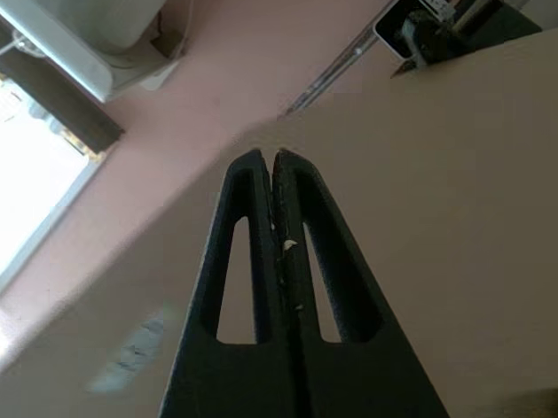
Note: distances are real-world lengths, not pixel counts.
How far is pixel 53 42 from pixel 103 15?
0.644 ft

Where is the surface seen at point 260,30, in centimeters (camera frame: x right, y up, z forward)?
(-4.7, 42.3, 133.8)

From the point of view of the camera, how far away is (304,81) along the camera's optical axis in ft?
4.486

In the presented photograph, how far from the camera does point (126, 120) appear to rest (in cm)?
148.6

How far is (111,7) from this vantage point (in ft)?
3.722

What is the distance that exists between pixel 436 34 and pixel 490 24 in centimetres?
3.9

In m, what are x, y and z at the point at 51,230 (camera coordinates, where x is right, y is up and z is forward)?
(-0.683, -0.065, 1.652)

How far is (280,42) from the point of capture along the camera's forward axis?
1341 mm

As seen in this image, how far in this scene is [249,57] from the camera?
1.366 meters

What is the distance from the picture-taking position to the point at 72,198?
5.230 ft

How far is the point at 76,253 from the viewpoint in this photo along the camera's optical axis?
1664 mm

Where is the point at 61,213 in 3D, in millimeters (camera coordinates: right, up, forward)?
(-637, -14, 1618)

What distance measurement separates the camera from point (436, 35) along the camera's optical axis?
449 mm

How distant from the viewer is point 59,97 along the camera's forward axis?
1.446 metres
